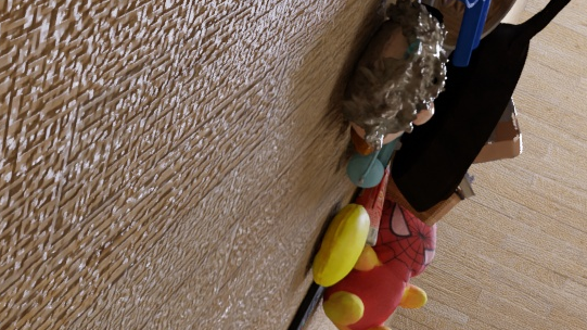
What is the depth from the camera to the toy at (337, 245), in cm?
105.4
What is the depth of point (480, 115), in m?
1.19
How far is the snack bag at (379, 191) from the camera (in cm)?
117.2
